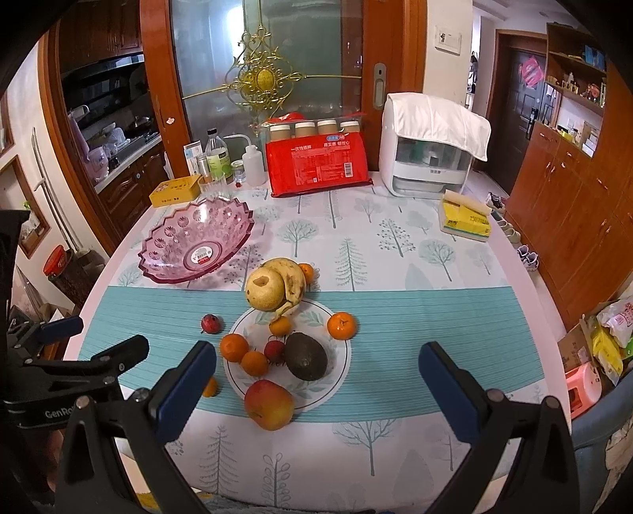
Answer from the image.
From the camera's viewpoint, the closer of the avocado located at (307,356) and the red apple located at (269,403) is the red apple.
The avocado located at (307,356) is roughly 65 mm across.
Looking through the camera, the white plate located at (336,376) is about 336 mm away.
